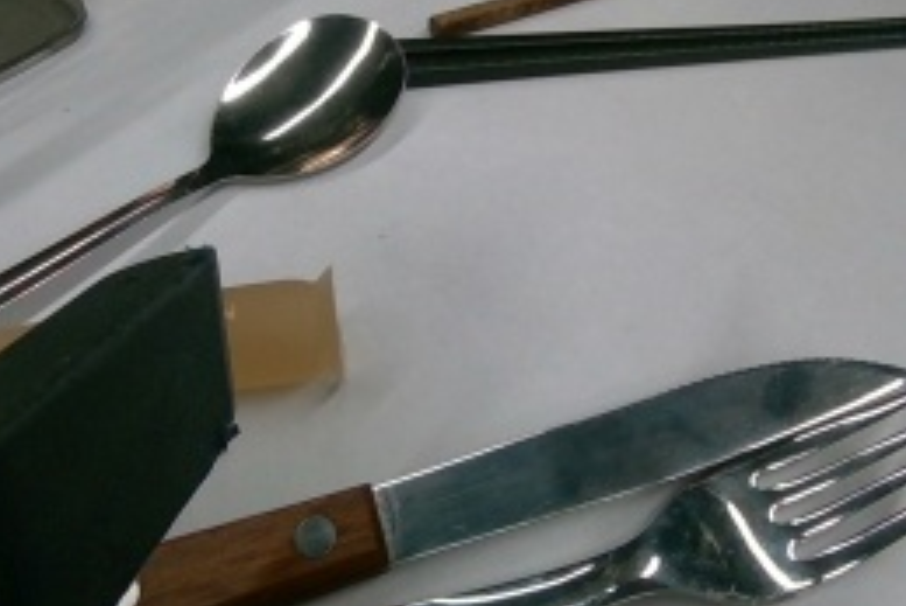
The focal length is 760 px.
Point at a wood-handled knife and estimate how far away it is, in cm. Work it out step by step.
Location: (613, 443)
Edge pixels: (136, 602), (898, 368)
Apparent size = √((898 − 136)² + (602 − 368)²) = 797 px
Real size ≈ 13.8 cm
Depth = focal length × real size / apparent size = 760 × 13.8 / 797 = 13.2 cm
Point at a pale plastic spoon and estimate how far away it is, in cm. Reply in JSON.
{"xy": [264, 338], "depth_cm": 12.9}
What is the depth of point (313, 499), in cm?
11.8
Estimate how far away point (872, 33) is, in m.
0.238
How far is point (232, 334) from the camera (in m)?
0.127
